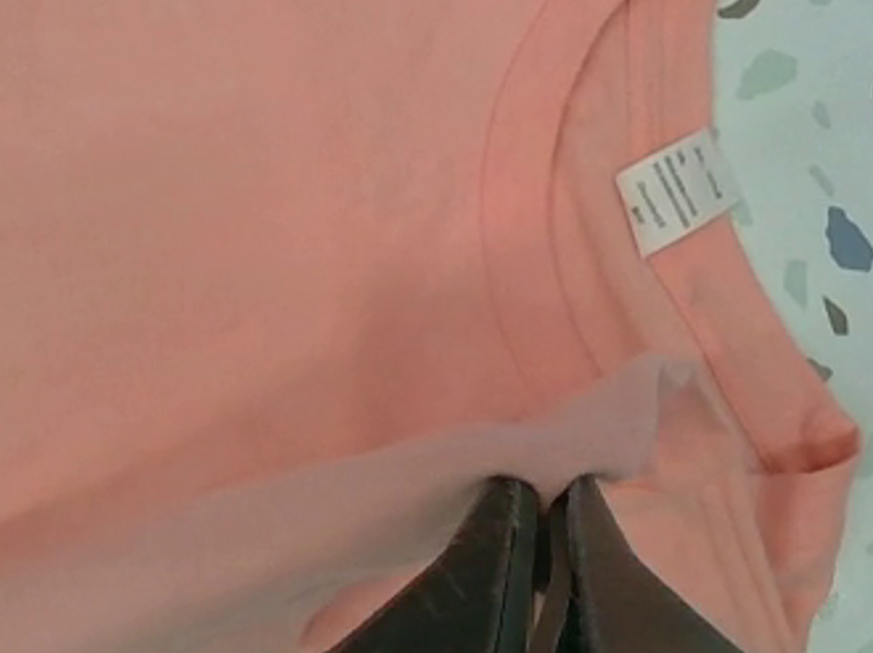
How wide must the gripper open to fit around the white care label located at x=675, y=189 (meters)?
0.033 meters

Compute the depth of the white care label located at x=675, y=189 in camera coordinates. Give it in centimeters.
30.3 centimeters

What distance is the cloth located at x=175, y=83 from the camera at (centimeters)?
29.3 centimeters

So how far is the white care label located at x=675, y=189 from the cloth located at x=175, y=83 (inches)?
5.7 inches

